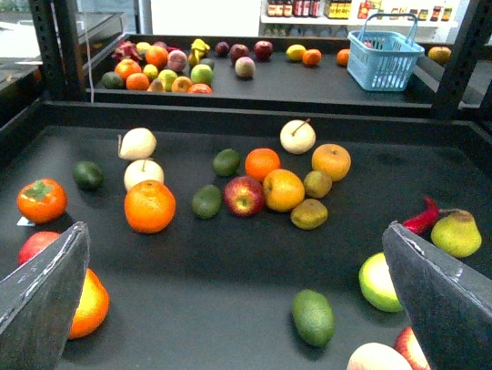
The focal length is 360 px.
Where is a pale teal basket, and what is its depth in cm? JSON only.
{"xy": [382, 56], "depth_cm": 135.8}
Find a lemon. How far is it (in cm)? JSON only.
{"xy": [296, 51], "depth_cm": 178.0}
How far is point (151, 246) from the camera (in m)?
0.675
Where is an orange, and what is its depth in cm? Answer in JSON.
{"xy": [150, 203], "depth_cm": 66.8}
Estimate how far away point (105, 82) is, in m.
1.390
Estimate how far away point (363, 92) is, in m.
1.426
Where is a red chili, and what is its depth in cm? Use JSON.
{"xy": [425, 220], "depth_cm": 69.6}
